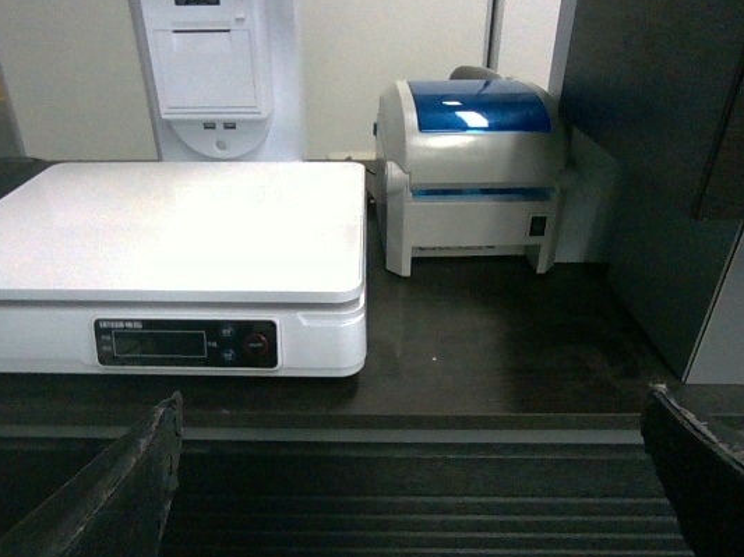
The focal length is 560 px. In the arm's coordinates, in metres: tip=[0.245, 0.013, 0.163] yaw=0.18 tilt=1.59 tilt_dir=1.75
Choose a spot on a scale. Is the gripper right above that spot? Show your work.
Scale: pixel (16, 303)
Where the gripper would land: below the image
Offset right in the image ≈ -0.253 m
Offset up in the image ≈ 0.262 m
Image right, in the arm's axes = (cos(yaw), sin(yaw)) = (cos(0.18), sin(0.18)) = (0.984, 0.179)
Image up, in the arm's axes = (-sin(yaw), cos(yaw)) = (-0.179, 0.984)
Move = offset right × image right + offset up × image up = -0.253 × (0.984, 0.179) + 0.262 × (-0.179, 0.984) = (-0.296, 0.213) m
Target = tip + move = (0.245, 0.013) + (-0.296, 0.213) = (-0.051, 0.226) m
Length of the move = √((-0.296)² + 0.213²) = 0.365 m
Lined up (within 0.02 m)? 0.365 ≥ 0.02, so no
